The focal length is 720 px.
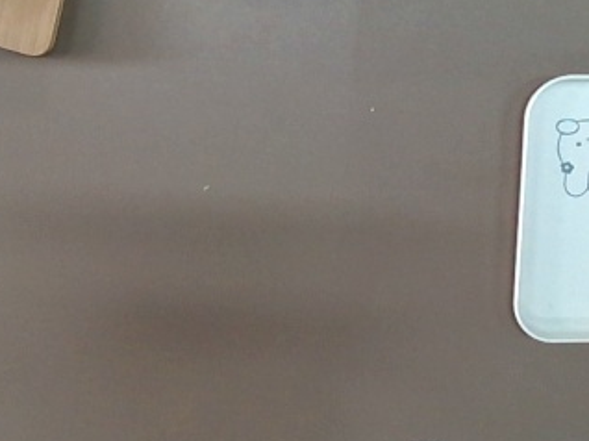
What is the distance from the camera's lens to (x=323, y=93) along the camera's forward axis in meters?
0.565

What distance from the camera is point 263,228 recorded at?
0.585m

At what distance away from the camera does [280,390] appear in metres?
0.614

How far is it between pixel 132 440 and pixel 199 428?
0.058m

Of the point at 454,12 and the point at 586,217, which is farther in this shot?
the point at 586,217

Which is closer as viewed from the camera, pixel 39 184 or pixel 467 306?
pixel 39 184

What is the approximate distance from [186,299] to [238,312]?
0.145 feet

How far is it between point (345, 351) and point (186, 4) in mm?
310

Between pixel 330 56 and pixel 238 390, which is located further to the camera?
pixel 238 390

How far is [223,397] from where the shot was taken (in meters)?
0.612

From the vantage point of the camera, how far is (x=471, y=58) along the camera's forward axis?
566mm

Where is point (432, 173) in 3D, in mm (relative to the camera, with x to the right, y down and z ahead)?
(110, -38, 583)

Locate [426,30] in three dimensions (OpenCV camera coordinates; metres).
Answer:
(0.102, -0.148, 0.560)

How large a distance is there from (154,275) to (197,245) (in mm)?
43

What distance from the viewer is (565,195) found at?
0.591 meters

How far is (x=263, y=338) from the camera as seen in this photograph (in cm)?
60.4

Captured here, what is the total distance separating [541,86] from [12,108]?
0.419m

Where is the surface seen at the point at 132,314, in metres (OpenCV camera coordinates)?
(-0.135, 0.078, 0.593)

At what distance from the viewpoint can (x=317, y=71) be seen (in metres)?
0.561

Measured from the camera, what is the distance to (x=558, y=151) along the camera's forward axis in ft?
1.914

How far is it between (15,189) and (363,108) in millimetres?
287
